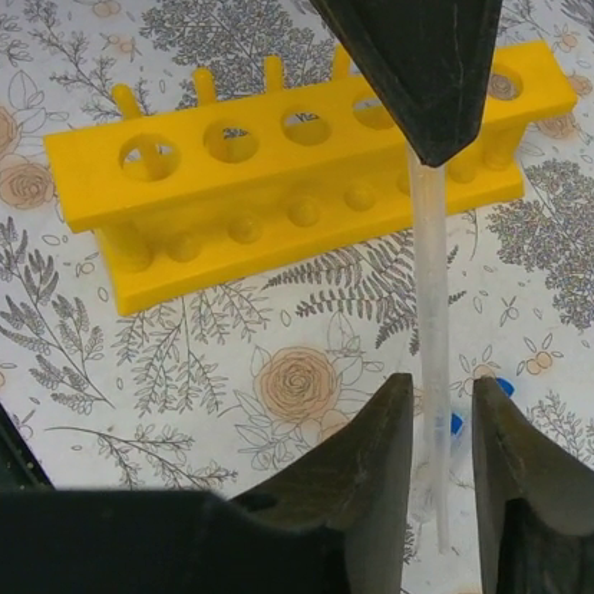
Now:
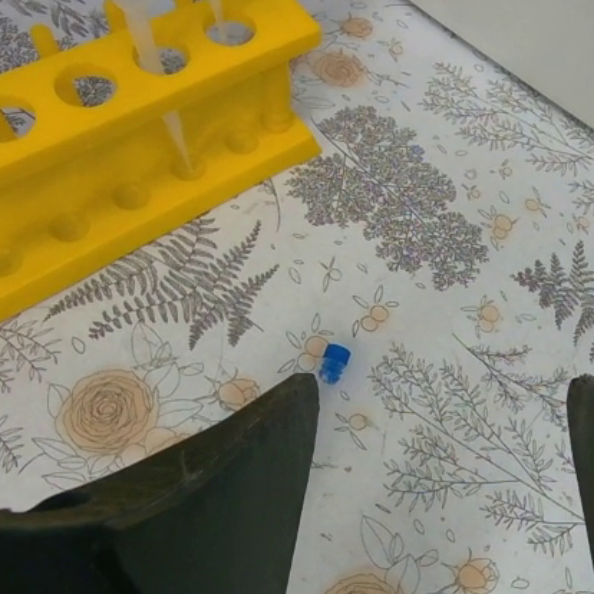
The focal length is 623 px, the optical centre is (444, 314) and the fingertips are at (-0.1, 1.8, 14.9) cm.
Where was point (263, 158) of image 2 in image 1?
[476, 191]
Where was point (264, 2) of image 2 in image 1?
[533, 63]
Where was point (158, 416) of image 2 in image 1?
[337, 400]
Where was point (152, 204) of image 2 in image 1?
[375, 210]
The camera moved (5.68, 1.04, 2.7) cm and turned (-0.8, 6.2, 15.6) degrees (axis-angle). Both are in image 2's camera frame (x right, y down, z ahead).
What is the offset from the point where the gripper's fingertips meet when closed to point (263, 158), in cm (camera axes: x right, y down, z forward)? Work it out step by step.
Match in image 1: (476, 191)
Lens distortion: small
With the camera's turn undone = (476, 191) rotated by (0.8, -6.2, -15.6) degrees = (374, 187)
Shift in x = 374 - 263 = 111 px
Pixels from centre = 374 - 444 = -70 px
Depth = (focal length * move right - pixels from centre * move ahead) / shift = (623 * 5.68 - (-70) * 2.7) / 111 = (3538.64 - (-189)) / 111 = 3727.64 / 111 = 33.6 cm
Right of the camera = (x - centre x) * depth / focal length = (263 - 444) * 33.6 / 623 = -9.8 cm
Down from the camera = (y - centre y) * depth / focal length = (158 - 314) * 33.6 / 623 = -8.4 cm
From the fingertips = (right, down, depth) - fingertips = (-9.8, -8.4, 33.6) - (-0.1, 1.8, 14.9) = (-9.7, -10.2, 18.7) cm
Would the fingertips close on that exact spot? no
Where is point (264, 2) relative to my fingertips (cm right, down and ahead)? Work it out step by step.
Match in image 1: (533, 63)
Lens distortion: small
With the camera's turn undone = (533, 63) rotated by (0.8, -6.2, -15.6) degrees = (394, 48)
Shift in x = 394 - 264 = 130 px
Pixels from centre = 394 - 444 = -50 px
Depth = (focal length * move right - pixels from centre * move ahead) / shift = (623 * 5.68 - (-50) * 2.7) / 130 = (3538.64 - (-135)) / 130 = 3673.64 / 130 = 28.3 cm
Right of the camera: about -8.3 cm
Down from the camera: about -14.3 cm
From the fingertips = (right, down, depth) - fingertips = (-8.3, -14.3, 28.3) - (-0.1, 1.8, 14.9) = (-8.2, -16.1, 13.4) cm
Would the fingertips close on that exact spot? no
